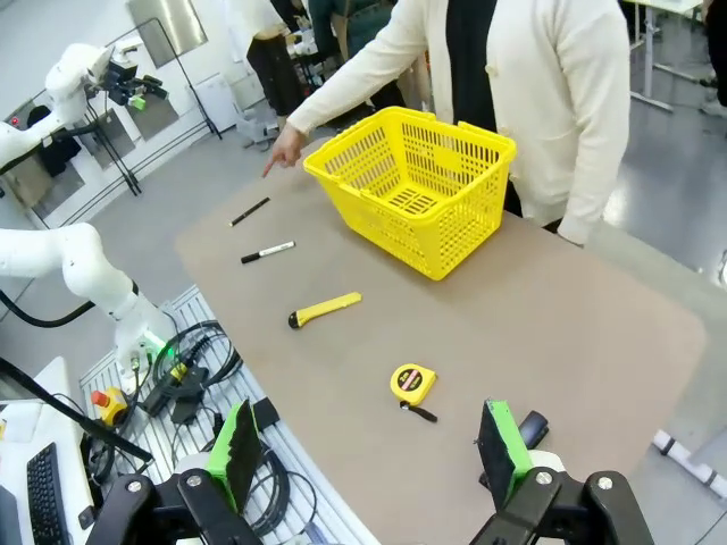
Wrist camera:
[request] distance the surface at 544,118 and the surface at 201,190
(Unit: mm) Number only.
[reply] 3178
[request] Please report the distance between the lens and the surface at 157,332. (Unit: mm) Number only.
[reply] 1006
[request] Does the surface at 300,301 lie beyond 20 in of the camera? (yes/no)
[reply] yes
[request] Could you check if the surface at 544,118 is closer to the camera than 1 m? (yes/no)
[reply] yes
